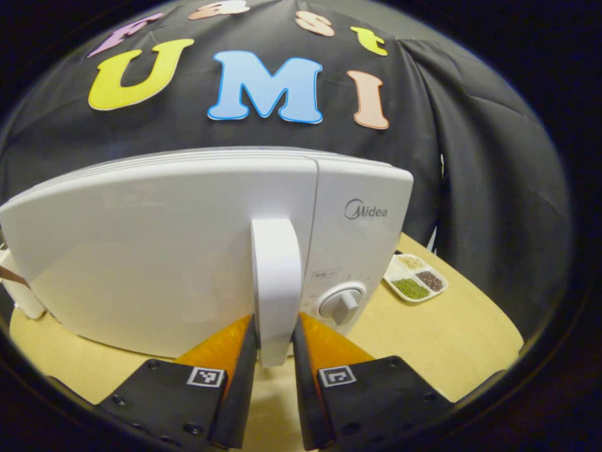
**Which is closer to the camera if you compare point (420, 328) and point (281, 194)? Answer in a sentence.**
For point (420, 328) versus point (281, 194), closer to the camera is point (281, 194).

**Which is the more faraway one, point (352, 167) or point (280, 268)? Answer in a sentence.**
Of point (352, 167) and point (280, 268), the camera is farther from point (352, 167).

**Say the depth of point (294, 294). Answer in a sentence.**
Measured from the camera, point (294, 294) is 3.5 inches away.

